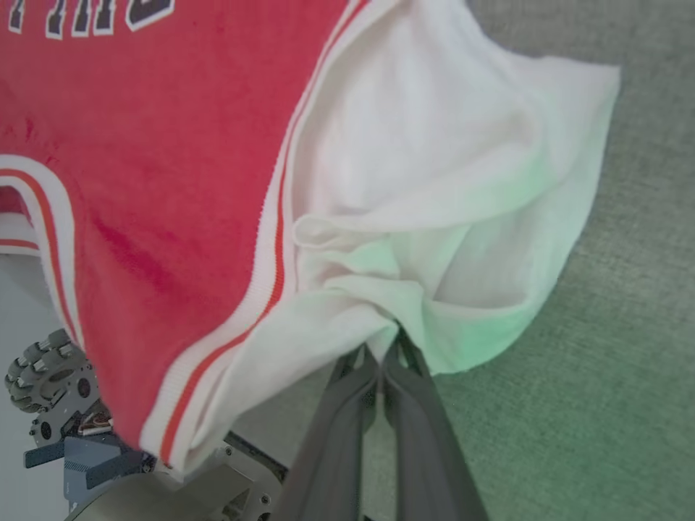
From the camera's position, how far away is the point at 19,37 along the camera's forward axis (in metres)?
0.179

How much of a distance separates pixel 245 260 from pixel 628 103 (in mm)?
124

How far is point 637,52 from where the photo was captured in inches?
3.16

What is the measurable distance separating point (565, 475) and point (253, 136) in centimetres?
14.7

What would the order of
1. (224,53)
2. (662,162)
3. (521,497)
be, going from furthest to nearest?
(224,53), (521,497), (662,162)

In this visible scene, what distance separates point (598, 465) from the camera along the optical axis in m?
0.092

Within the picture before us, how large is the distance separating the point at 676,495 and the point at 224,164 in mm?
173

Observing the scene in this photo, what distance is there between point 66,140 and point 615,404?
23.9 cm

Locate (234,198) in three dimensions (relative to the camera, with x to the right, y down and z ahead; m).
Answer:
(-0.042, -0.023, 0.137)

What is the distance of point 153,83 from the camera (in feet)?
0.488

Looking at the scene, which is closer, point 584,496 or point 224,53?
point 584,496

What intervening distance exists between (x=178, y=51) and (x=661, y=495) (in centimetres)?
21.4

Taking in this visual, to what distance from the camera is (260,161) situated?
13.2cm

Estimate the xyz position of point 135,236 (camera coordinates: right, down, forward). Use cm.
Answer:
(-8.6, -1.0, 15.0)

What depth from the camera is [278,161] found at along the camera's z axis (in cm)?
12.8

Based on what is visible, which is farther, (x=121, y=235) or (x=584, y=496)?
(x=121, y=235)

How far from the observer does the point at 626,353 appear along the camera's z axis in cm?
8.6

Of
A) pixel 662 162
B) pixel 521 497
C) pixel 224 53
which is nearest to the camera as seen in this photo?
pixel 662 162

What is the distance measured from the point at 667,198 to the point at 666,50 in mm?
35

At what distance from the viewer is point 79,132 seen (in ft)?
0.553

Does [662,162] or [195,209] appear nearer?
[662,162]

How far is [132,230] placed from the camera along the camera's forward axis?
151 mm

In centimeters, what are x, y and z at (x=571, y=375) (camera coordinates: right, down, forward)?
(6.1, 3.2, 9.4)
